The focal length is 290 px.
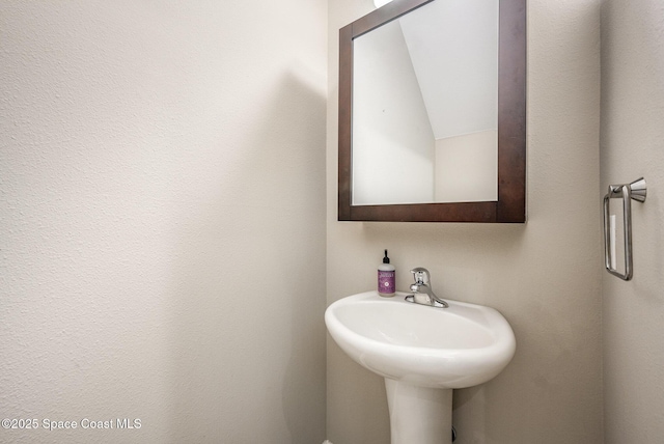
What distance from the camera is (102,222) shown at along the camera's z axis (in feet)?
2.26

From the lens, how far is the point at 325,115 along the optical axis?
4.32 ft

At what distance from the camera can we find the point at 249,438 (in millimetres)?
996

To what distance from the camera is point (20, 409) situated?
0.58 m

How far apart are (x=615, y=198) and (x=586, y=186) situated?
0.14m

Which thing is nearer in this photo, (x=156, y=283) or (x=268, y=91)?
(x=156, y=283)

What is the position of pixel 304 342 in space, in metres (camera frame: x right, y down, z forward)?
(-0.12, 0.51, 1.21)

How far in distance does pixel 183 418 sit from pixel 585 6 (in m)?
1.62

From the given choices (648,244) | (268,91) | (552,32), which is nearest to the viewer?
(648,244)

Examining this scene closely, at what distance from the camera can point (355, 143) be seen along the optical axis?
45.9 inches

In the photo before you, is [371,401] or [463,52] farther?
[371,401]

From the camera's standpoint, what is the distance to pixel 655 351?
479mm

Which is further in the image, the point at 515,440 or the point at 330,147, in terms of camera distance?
the point at 330,147

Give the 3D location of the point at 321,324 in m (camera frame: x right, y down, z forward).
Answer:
(-0.05, 0.47, 1.30)

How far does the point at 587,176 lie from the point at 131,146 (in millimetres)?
1220

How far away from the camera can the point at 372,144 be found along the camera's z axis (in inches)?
45.8

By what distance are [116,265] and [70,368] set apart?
24 cm

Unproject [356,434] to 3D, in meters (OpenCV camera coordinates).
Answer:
(0.10, 0.89, 1.20)

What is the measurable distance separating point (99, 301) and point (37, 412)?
23 cm

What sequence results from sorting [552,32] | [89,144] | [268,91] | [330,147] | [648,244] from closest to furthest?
[648,244], [89,144], [552,32], [268,91], [330,147]

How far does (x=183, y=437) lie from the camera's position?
0.83 metres

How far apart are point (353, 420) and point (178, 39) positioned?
151 centimetres

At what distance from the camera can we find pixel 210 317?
900mm
